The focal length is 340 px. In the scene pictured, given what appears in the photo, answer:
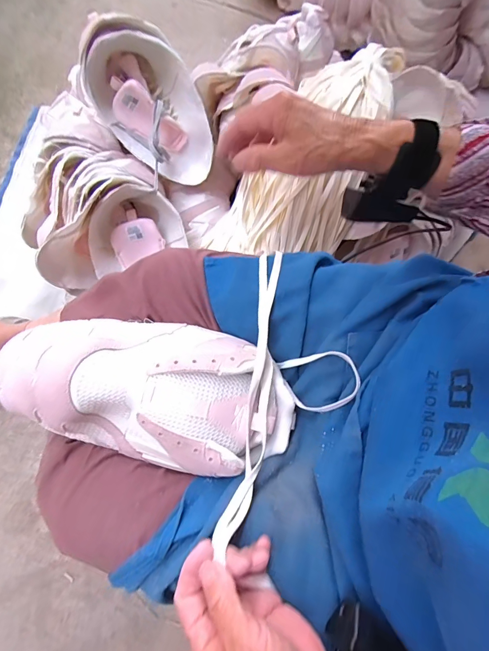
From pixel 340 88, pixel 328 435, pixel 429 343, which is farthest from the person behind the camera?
pixel 340 88

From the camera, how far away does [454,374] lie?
26.2 centimetres

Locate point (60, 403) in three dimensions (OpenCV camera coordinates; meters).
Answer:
(-0.152, 0.064, 0.277)

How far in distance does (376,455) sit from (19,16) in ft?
4.648

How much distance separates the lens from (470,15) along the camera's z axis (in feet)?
2.556

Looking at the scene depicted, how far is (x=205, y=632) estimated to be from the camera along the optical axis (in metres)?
0.230

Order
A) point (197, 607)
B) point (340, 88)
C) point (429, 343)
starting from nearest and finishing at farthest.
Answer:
point (197, 607), point (429, 343), point (340, 88)

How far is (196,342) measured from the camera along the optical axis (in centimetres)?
33.1

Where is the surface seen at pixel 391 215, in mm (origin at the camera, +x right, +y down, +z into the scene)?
(147, -110, 334)

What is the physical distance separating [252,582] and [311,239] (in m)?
0.481

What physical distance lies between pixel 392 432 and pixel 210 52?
116.3cm

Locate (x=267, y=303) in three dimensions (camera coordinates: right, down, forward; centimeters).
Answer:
(2.4, -2.3, 35.1)

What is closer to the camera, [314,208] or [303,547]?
[303,547]

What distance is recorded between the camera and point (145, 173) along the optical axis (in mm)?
600

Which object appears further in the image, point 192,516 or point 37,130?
point 37,130

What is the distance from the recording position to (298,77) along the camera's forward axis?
0.739 m

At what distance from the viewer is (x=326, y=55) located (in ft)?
2.405

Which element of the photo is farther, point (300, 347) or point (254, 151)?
point (300, 347)

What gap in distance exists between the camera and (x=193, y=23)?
968 millimetres

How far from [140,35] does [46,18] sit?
2.361 ft

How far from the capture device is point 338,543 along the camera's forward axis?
296 millimetres

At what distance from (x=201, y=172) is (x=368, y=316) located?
0.438 meters

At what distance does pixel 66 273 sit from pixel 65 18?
0.949 metres
